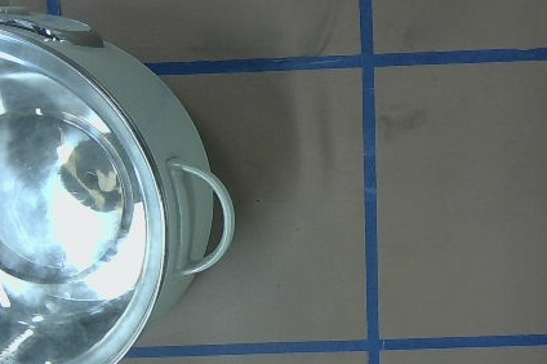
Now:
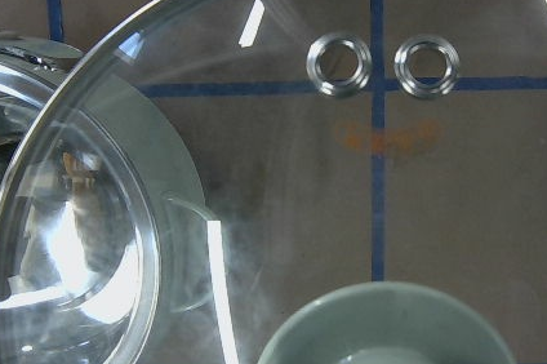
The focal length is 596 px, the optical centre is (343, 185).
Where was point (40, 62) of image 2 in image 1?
[49, 34]
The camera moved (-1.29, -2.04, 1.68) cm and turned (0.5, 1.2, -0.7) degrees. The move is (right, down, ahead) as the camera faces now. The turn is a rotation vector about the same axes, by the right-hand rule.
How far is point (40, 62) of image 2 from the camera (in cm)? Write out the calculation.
Match in image 1: (49, 34)
Lens distortion: small
With the camera's turn undone = (49, 34) rotated by (-0.5, -1.2, 0.7) degrees = (36, 34)
Parallax in y = 34 - 62 = -28 px
Pixels from centre = 34 - 185 = -151 px
Depth = (focal length × move down - pixels from centre × move ahead) / parallax = (596 × (-2.04) - (-151) × 1.68) / (-28) = (-1215.84 - (-253.68)) / (-28) = -962.16 / (-28) = 34.4 cm
